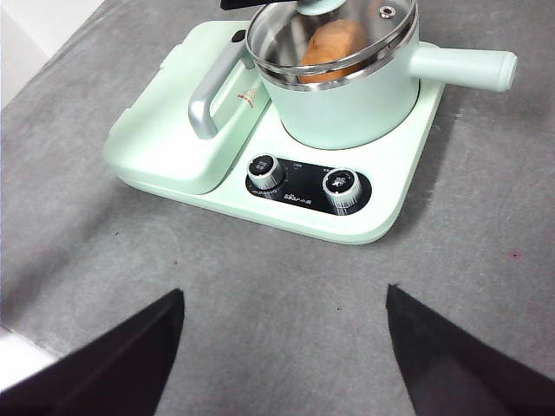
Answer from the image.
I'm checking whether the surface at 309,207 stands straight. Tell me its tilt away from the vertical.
82 deg
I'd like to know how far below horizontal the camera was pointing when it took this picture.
52 deg
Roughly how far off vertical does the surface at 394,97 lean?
1 deg
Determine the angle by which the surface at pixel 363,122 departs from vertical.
1 deg
